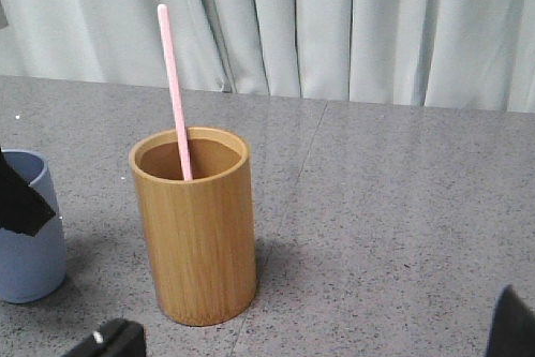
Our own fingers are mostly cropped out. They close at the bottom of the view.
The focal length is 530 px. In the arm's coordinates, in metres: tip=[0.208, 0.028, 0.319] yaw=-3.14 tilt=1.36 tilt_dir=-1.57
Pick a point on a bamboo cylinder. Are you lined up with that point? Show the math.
Bamboo cylinder: at (194, 226)
Where the gripper would land if it went straight down: below the image
Gap right in the image: about -0.080 m
Gap up in the image: about 0.208 m
Image right, in the arm's axes = (cos(yaw), sin(yaw)) = (cos(-3.14), sin(-3.14)) = (-1.000, -0.002)
Image up, in the arm's axes = (-sin(yaw), cos(yaw)) = (0.002, -1.000)
Move = gap right * image right + gap up * image up = -0.080 * (-1.000, -0.002) + 0.208 * (0.002, -1.000) = (0.080, -0.208) m
New position = tip + move = (0.208, 0.028) + (0.080, -0.208) = (0.288, -0.180) m
Distance to move = sqrt(0.080^2 + (-0.208)^2) = 0.223 m
Lined up (within 0.02 m)? 0.223 >= 0.02, so no
